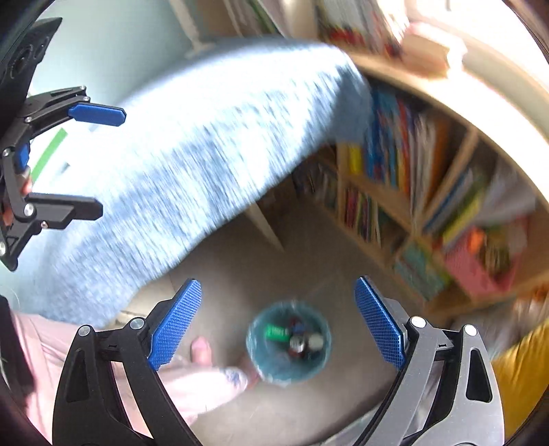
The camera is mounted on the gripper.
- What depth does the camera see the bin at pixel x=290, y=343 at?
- around 24.4 in
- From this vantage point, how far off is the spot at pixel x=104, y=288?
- around 10.7 in
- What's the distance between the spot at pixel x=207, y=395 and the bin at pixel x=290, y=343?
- around 12.9 in
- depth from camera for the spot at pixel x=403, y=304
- around 27.6 in
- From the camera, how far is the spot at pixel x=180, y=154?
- around 9.1 in
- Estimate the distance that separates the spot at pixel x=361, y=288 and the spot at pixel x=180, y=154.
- around 9.5 in
